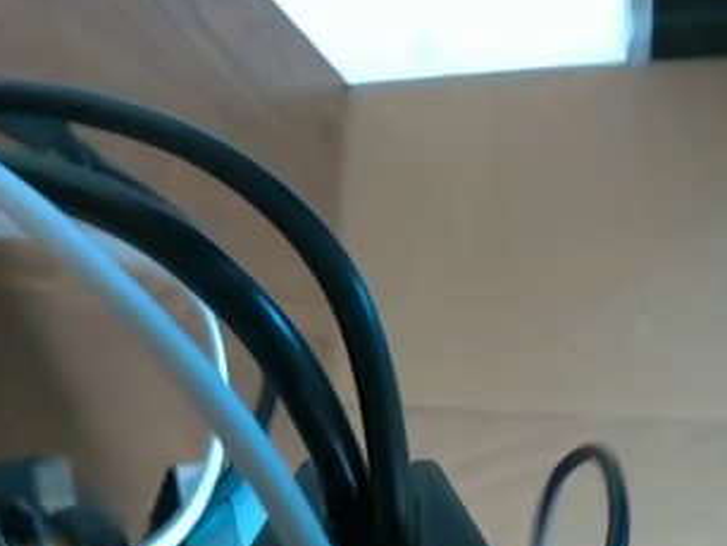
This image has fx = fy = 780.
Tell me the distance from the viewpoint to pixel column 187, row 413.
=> around 65.7 cm
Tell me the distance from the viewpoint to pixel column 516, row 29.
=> around 87.8 cm
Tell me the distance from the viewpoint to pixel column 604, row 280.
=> around 88.3 cm
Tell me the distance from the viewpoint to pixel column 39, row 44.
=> around 48.5 cm
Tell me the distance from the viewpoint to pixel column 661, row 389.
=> around 84.8 cm
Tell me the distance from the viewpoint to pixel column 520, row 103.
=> around 94.6 cm
